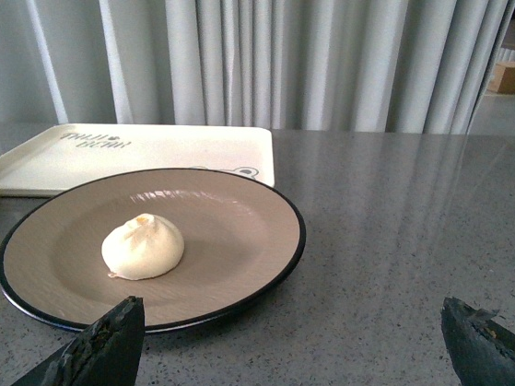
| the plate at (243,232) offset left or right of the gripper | left by 2 cm |
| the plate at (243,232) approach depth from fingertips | 20 cm |
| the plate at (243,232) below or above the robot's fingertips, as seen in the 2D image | above |
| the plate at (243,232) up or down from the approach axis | down |
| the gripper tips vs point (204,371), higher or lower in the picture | higher |
